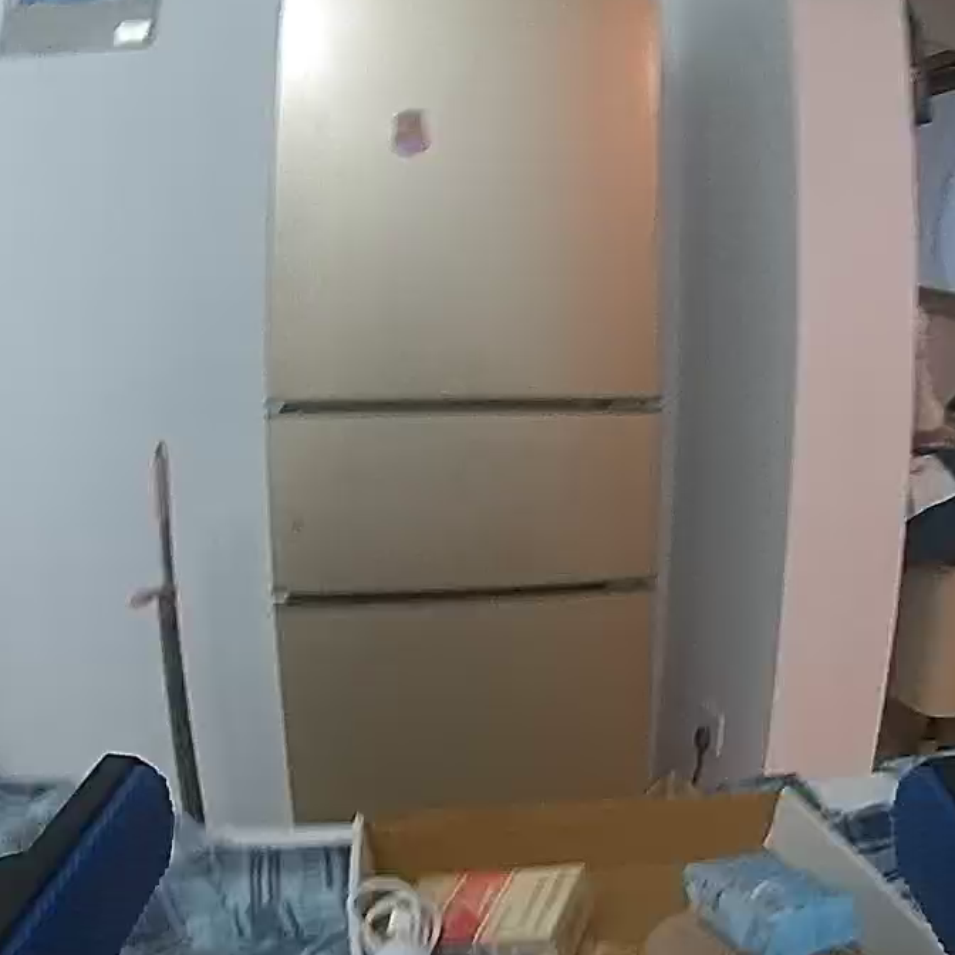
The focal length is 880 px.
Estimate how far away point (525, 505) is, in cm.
115.1
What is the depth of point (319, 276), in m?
1.04
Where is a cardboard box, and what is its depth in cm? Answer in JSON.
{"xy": [633, 849], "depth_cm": 45.4}
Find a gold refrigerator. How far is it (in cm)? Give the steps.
Pixel: (466, 168)
Edges: (270, 332), (658, 332)
Size in the image = 658 − 270 = 388 px
True size ≈ 51.1 cm
Depth = focal length × true size / size in the image = 880 × 51.1 / 388 = 115.9 cm
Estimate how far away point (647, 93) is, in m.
1.11
